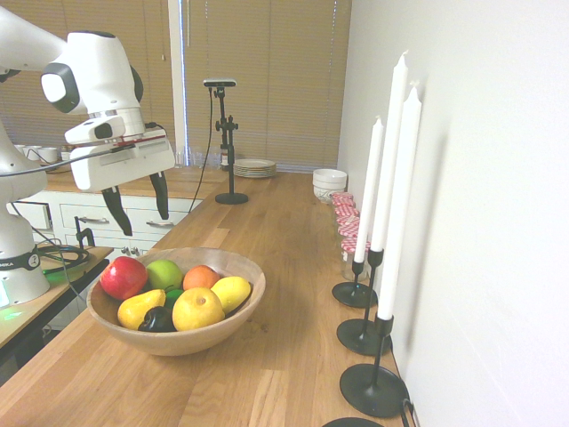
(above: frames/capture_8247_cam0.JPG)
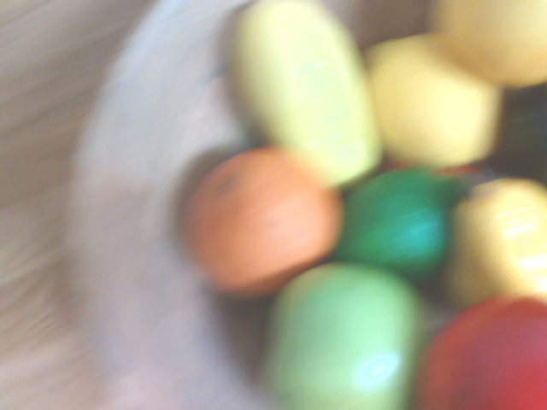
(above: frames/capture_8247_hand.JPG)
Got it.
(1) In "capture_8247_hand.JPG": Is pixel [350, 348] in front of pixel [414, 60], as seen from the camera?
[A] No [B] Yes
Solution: [B]
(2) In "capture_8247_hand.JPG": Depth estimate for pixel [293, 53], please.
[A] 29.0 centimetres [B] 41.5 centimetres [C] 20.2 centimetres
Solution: [A]
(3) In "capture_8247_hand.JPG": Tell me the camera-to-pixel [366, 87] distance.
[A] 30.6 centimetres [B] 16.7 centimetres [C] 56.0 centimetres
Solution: [A]
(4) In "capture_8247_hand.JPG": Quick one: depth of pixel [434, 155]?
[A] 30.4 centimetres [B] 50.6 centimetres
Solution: [A]
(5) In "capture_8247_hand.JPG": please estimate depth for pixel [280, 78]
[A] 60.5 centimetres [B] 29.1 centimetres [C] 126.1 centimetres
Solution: [B]
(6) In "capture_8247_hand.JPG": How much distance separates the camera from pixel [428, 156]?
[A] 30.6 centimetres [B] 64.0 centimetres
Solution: [A]
